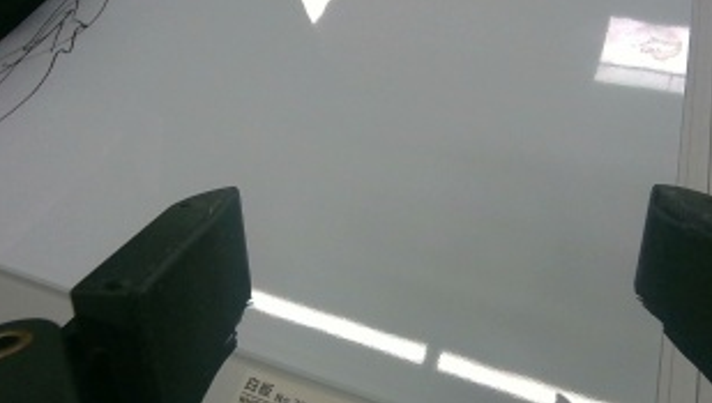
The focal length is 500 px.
Compare the depth of the spot at (464, 277) and the scribble at (1, 81); which is closer to the camera?
spot at (464, 277)
Compare the depth of the spot at (270, 141) and the spot at (630, 378); which is closer to the camera?
spot at (630, 378)
Compare the depth of the spot at (24, 275) and the spot at (436, 47); which is closer to the camera?
spot at (24, 275)
Let me know the depth of the spot at (369, 125). Use mm.
222
What depth does the camera see the spot at (229, 100) at? Use mm.
251
how far the scribble at (1, 81) from the spot at (229, 100)
Use mm.
143
